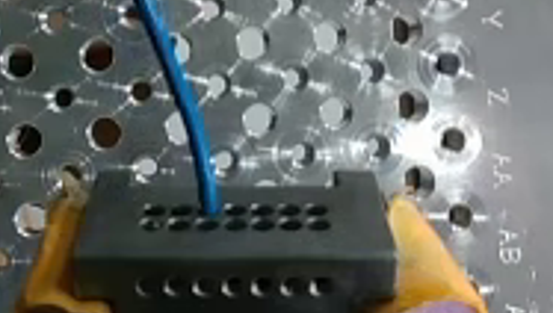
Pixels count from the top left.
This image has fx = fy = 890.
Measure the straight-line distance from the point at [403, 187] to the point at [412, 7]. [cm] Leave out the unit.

4.7

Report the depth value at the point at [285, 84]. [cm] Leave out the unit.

22.9

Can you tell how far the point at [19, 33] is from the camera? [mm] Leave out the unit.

219

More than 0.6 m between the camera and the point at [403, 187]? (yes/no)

No.

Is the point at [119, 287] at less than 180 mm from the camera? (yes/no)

Yes.

